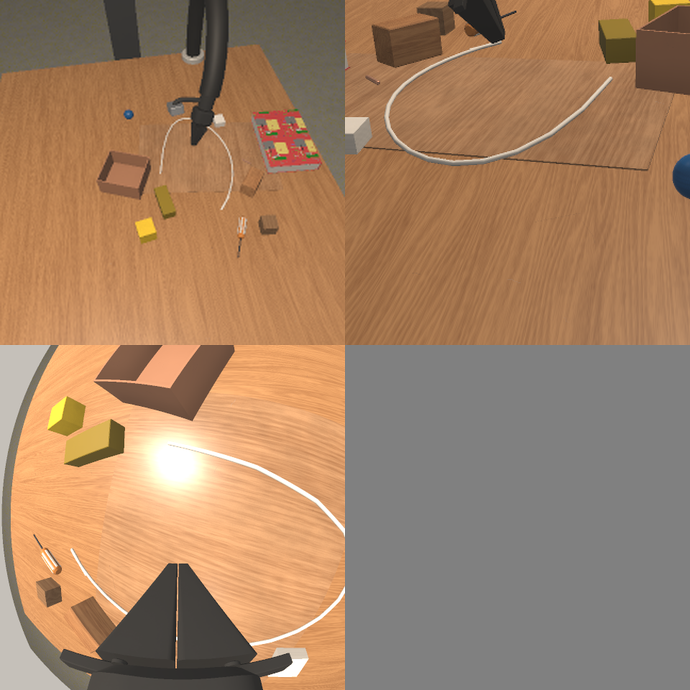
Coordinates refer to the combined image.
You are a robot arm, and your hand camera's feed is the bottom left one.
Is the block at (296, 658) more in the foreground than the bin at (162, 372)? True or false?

true

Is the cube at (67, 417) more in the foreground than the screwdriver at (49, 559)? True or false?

true

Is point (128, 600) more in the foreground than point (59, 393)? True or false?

true

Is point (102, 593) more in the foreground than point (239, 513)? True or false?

false

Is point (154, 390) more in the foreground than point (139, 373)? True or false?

true

